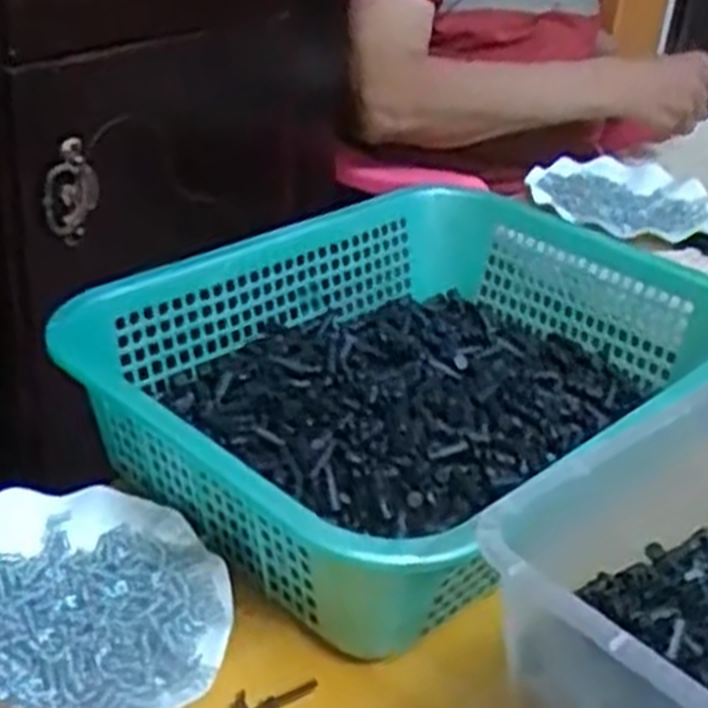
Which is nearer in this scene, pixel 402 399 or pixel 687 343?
pixel 402 399

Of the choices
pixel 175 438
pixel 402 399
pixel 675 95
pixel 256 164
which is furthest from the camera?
pixel 675 95

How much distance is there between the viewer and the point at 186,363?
0.691 metres

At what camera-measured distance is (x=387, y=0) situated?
3.489 feet

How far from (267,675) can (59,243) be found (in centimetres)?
47.5

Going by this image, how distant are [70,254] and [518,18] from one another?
0.614 metres

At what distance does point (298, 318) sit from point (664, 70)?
0.563 meters

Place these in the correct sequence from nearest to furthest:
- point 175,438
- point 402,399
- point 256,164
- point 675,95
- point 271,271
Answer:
point 175,438
point 402,399
point 271,271
point 256,164
point 675,95

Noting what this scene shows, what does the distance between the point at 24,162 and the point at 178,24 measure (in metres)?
0.167

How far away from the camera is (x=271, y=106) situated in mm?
971

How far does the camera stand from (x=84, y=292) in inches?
24.55

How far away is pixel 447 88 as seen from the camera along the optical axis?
107.7 centimetres

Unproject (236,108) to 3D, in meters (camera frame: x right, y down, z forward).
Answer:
(-0.105, -0.219, 0.939)

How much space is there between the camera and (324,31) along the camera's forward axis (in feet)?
3.218

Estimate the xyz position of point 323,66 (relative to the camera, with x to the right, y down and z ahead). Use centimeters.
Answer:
(-2.9, -27.3, 100.0)

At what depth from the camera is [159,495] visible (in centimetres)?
59.9

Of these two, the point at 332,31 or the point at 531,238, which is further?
the point at 332,31

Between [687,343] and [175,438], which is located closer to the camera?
[175,438]

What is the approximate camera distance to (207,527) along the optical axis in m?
0.569

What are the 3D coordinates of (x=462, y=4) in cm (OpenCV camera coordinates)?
(12.0, -38.7, 116.5)

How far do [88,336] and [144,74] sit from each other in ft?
1.049

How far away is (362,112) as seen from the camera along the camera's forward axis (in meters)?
1.066

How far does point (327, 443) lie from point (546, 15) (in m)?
0.844
